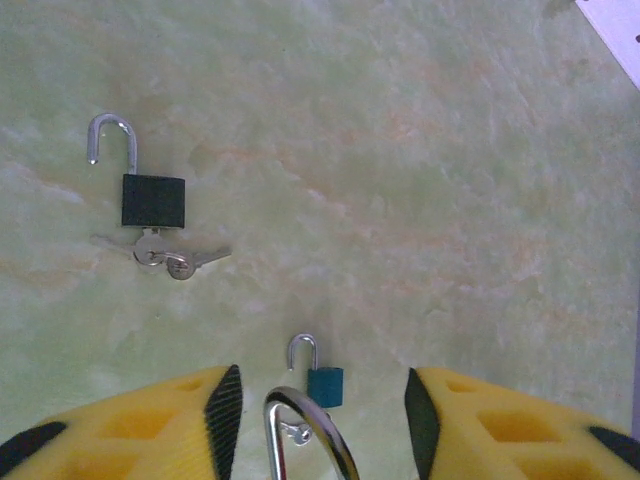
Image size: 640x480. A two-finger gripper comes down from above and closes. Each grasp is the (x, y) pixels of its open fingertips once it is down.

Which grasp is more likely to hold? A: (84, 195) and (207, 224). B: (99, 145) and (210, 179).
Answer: A

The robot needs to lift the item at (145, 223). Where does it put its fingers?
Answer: [[69, 215], [219, 208]]

